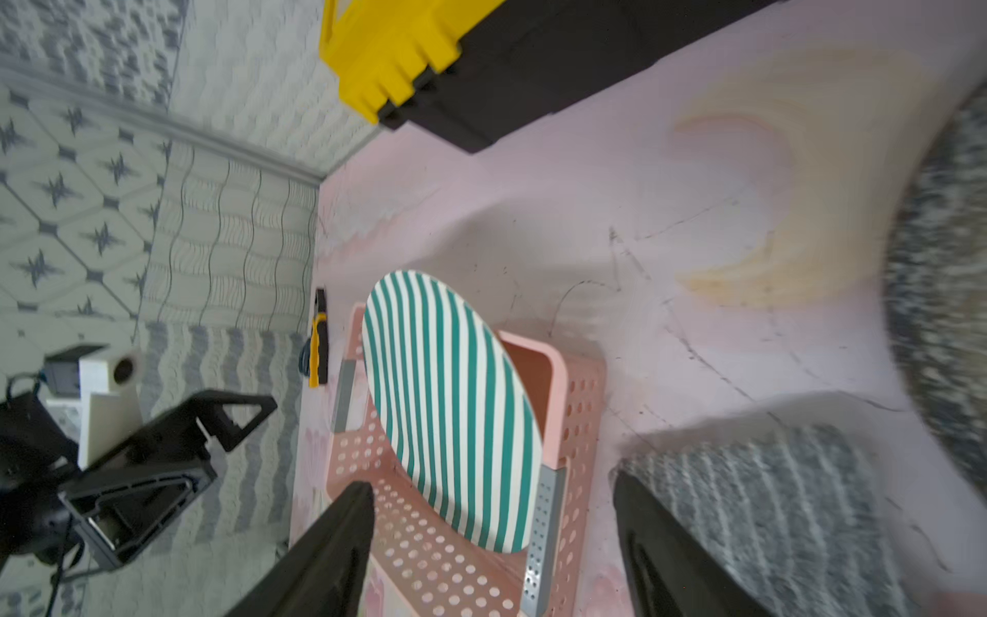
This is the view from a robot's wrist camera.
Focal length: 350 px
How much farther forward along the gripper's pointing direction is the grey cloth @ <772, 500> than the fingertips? 4.8 centimeters
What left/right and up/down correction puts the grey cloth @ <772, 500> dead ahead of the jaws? right: 13.7 centimeters and down: 6.7 centimeters
